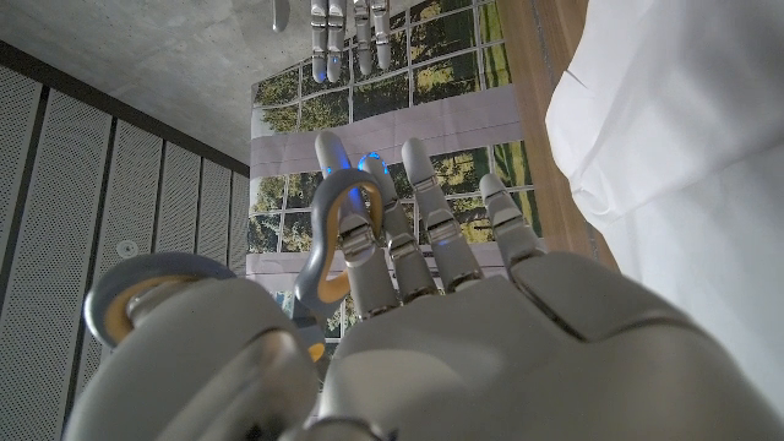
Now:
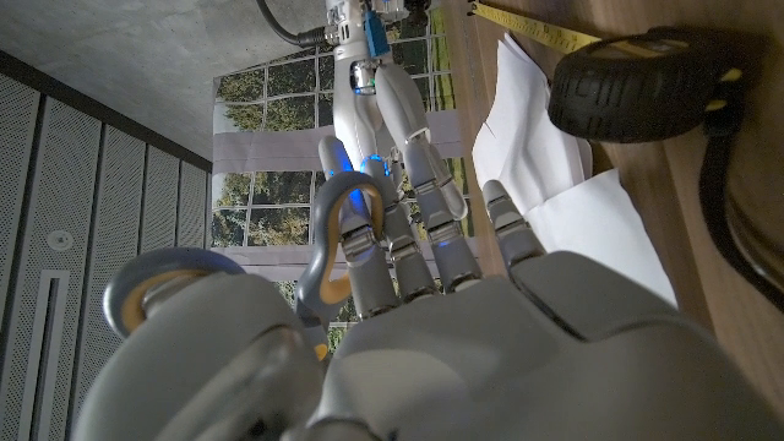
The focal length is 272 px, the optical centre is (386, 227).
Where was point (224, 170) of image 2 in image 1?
[260, 175]
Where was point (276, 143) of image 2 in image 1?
[310, 144]
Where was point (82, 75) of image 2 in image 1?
[144, 96]
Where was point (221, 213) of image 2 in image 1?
[256, 219]
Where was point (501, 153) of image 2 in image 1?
[599, 107]
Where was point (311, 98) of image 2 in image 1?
[345, 92]
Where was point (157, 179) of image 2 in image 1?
[211, 190]
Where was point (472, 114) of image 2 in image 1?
[538, 81]
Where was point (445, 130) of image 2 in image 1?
[499, 110]
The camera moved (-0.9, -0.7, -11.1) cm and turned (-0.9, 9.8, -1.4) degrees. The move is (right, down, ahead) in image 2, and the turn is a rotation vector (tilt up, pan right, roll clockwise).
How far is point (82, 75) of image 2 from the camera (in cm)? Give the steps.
Match in image 1: (144, 96)
Lens distortion: small, but non-square pixels can throw off triangulation
Depth ≈ 109.2 cm
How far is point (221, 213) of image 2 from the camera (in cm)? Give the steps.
Match in image 1: (256, 219)
Lens distortion: small
Corrected for the turn = (256, 219) rotated by (0.9, -9.8, 1.4) degrees = (193, 210)
Shift in x = 193 - 221 = -28 px
Pixels from centre = 193 - 386 = -193 px
Depth = (focal length · move right - pixels from centre · move ahead) / shift = (272 · (-0.9) - (-193) · (-11.1)) / (-28) = (-244.8 - 2142.3) / (-28) = -2387.1 / (-28) = 85.3 cm
